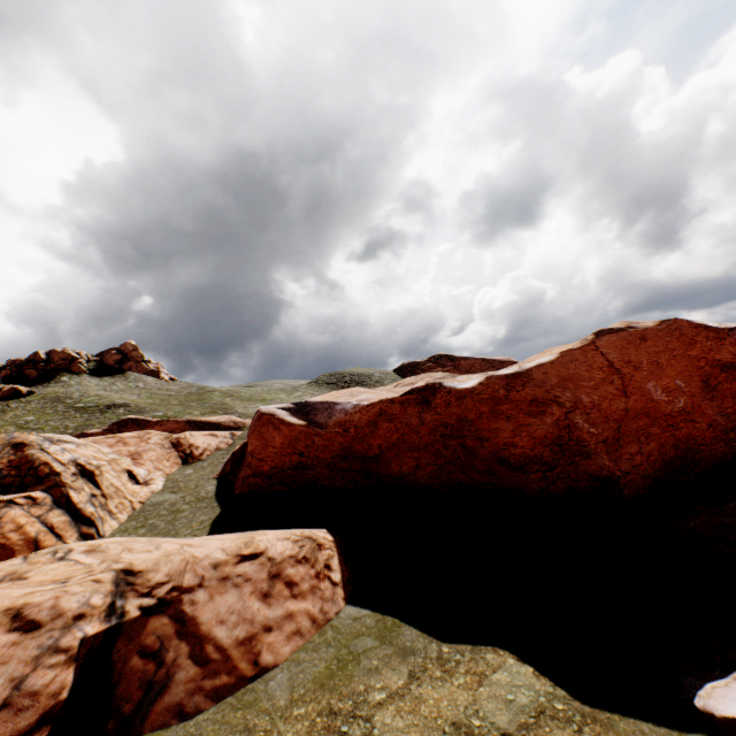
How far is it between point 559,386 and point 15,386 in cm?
6747

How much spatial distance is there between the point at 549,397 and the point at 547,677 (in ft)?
35.9

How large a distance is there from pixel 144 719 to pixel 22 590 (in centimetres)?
467

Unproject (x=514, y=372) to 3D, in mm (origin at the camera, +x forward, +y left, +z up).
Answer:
(17766, -7078, -194)

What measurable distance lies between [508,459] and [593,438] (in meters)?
4.05

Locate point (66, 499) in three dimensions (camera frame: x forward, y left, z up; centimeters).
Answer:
(1873, 1537, -670)

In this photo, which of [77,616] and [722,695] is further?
[77,616]

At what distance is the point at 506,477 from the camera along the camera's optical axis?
19.9m

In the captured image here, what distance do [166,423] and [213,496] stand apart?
16.6 m

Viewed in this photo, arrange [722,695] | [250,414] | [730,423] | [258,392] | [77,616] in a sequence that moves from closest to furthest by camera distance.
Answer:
[722,695] → [77,616] → [730,423] → [250,414] → [258,392]

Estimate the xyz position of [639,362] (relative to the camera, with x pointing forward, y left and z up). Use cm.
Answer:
(1781, -1316, 25)

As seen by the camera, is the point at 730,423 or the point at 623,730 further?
the point at 730,423

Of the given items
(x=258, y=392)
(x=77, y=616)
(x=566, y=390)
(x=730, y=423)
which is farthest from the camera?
(x=258, y=392)

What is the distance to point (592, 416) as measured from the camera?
1759cm

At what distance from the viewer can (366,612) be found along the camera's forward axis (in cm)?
1280

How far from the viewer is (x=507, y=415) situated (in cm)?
1816

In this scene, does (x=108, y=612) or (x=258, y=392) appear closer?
(x=108, y=612)

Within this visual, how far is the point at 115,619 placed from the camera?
10.0 meters

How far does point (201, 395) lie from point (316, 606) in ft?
181

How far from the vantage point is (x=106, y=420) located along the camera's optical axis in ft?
148

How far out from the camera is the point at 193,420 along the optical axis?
124 feet

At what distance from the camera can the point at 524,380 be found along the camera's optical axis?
17438 millimetres

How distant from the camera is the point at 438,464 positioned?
21.2 meters
